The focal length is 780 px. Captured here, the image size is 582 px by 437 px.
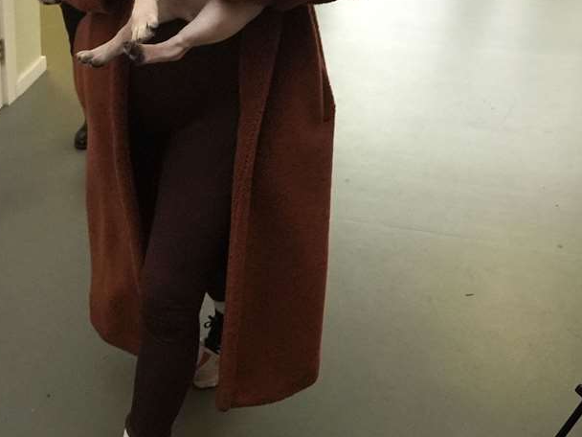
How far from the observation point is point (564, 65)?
445 centimetres

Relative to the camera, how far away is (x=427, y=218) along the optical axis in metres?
2.82

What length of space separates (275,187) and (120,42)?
402 mm

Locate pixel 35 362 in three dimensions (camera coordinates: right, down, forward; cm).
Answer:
(-64, 36, 195)

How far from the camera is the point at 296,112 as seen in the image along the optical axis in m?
1.31

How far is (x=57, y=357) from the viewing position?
1.97m

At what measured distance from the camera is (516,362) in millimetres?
2181

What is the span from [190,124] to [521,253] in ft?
5.35

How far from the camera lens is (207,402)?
1938 millimetres

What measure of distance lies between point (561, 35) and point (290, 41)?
4.07 m

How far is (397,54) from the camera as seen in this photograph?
453 cm

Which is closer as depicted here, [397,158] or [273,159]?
[273,159]

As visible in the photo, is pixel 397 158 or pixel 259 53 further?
pixel 397 158

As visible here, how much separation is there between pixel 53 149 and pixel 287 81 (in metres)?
1.99

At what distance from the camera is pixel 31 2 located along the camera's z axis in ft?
12.1

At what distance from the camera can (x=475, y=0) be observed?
5.65 metres

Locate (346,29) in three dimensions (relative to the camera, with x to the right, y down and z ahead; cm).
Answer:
(33, -120, 497)

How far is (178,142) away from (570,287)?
157 centimetres

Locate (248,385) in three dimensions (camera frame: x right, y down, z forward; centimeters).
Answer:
(-9, 31, 155)

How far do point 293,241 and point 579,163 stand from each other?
7.26 feet
